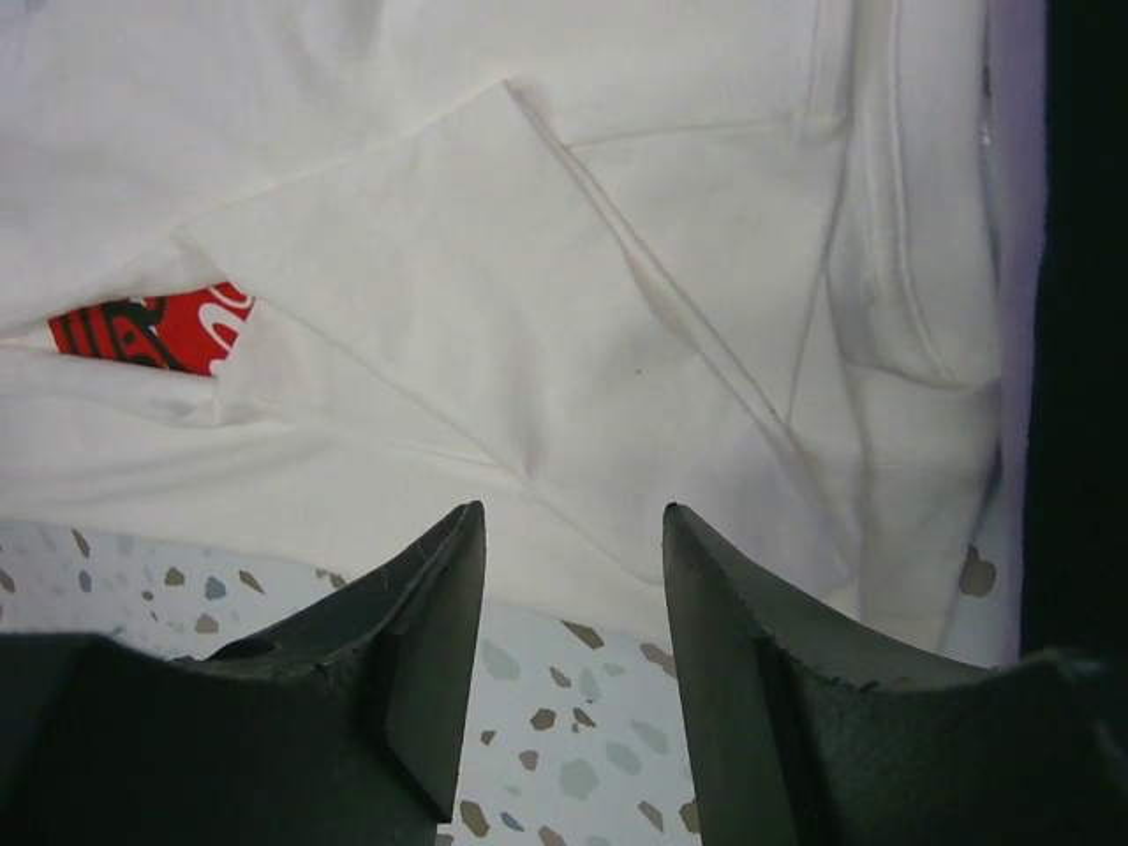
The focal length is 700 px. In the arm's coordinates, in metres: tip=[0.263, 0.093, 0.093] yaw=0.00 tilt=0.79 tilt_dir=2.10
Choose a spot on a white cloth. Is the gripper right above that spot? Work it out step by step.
White cloth: pixel (526, 230)
Where the gripper would land: (691, 440)
Offset right in the picture ≈ -0.057 m
Offset up in the picture ≈ 0.066 m
Picture right, in the arm's axes = (cos(yaw), sin(yaw)) = (cos(0.00), sin(0.00)) = (1.000, 0.000)
Picture up, in the arm's axes = (-sin(yaw), cos(yaw)) = (0.000, 1.000)
Move = offset right · picture right + offset up · picture up = -0.057 · (1.000, 0.000) + 0.066 · (0.000, 1.000) = (-0.057, 0.066) m
Goal = tip + move = (0.263, 0.093) + (-0.057, 0.066) = (0.206, 0.159) m
Distance to move = √((-0.057)² + 0.066²) = 0.087 m
Lined up (within 0.02 m)? 0.087 ≥ 0.02, so no
